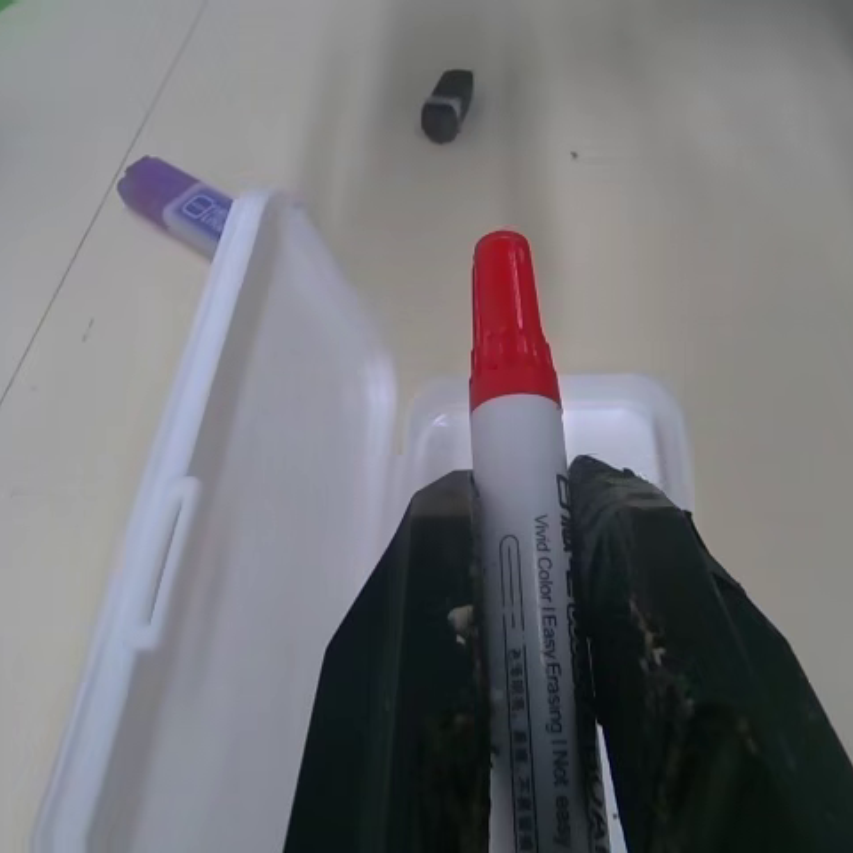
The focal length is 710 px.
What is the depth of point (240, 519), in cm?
14.5
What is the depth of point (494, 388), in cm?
9.9
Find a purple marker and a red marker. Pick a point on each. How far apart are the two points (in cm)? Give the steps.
Purple marker: pixel (189, 208), depth ≈ 31.0 cm
Red marker: pixel (544, 809), depth ≈ 7.2 cm
Gap in the image plane ≈ 18.9 cm
Depth gap = 31.0 − 7.2 = 23.8 cm
Straight-line distance = √(gap in the image plane² + depth gap²) = √(18.9² + 23.8²) = 30.4 cm
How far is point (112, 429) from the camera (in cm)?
26.5
